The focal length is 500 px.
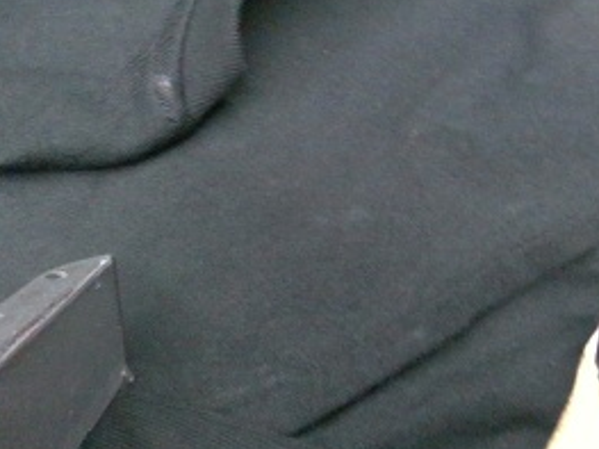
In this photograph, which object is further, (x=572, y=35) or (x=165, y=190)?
(x=572, y=35)

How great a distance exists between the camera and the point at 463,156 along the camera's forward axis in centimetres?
12.2

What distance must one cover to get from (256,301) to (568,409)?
0.213 ft

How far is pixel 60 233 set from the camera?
0.104 meters

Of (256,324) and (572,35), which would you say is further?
(572,35)

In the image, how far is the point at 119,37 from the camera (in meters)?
0.127

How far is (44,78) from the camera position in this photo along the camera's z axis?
0.122 meters

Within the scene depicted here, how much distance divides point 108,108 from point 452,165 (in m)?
0.082

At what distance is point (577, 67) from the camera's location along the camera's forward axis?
133mm

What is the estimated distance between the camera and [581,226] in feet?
0.317

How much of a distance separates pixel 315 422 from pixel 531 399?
44mm

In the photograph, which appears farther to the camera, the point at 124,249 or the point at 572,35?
the point at 572,35

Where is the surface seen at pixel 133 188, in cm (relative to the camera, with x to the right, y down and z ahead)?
(-3.5, -0.8, 10.7)

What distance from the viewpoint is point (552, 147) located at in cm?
12.1

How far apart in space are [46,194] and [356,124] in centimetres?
7.0

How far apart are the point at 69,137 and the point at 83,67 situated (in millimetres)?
21

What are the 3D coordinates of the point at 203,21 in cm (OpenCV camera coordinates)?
(-2.4, -5.1, 12.7)

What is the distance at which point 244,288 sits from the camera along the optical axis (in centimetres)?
10.1

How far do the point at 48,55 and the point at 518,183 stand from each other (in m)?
0.118

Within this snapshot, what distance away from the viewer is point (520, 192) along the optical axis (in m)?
0.115

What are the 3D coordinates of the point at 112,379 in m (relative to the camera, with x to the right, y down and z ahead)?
(-0.030, 0.025, 0.079)
